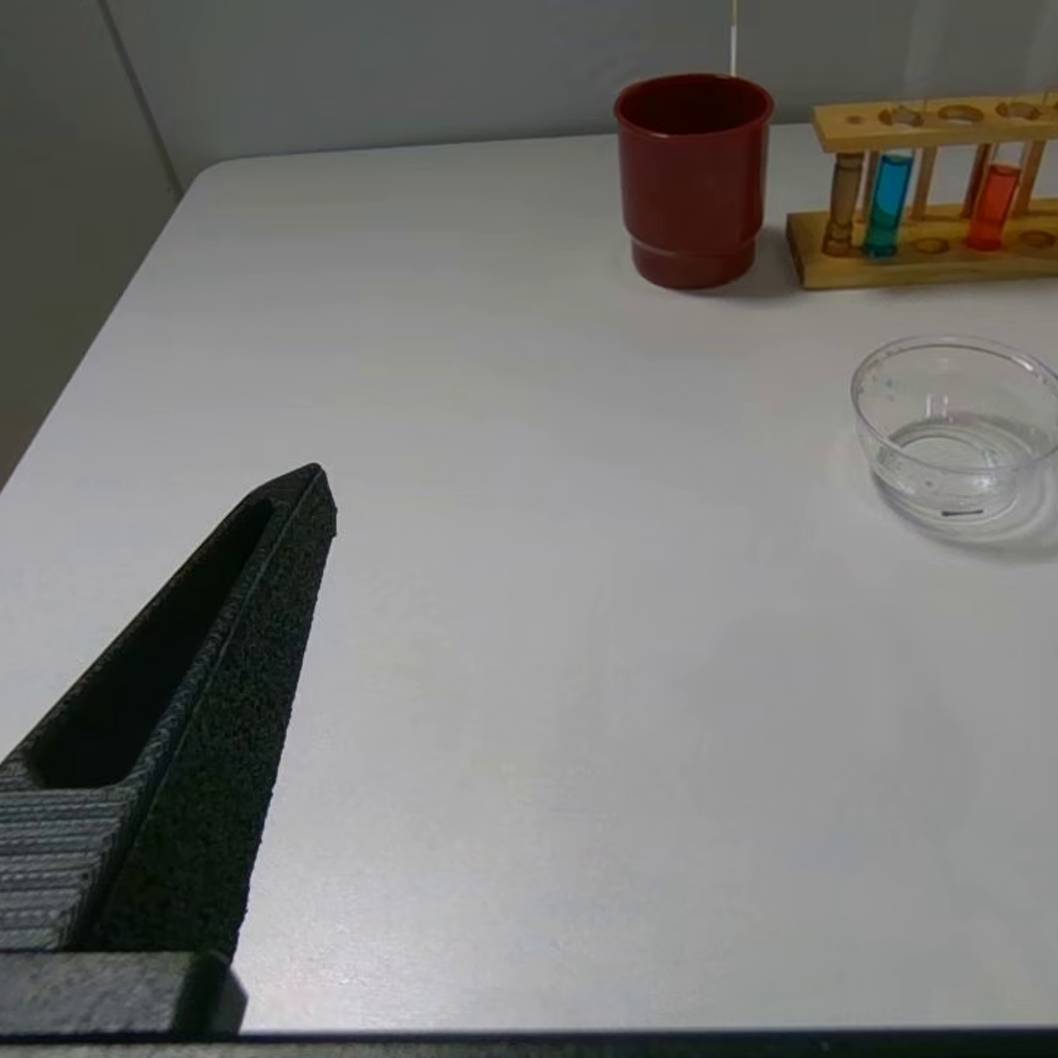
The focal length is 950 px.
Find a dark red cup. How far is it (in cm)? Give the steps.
Position in the image: (689, 166)
Edge pixels: (693, 74), (693, 288)
Span in pixels = 288 − 74 = 214 px
True span ≈ 11.4 cm
Depth = focal length × true span ÷ span in pixels = 950 × 11.4 ÷ 214 = 50.6 cm
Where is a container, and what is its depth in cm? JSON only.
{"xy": [970, 413], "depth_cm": 43.1}
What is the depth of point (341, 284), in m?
0.537
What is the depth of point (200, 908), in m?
0.083
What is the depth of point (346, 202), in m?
0.605
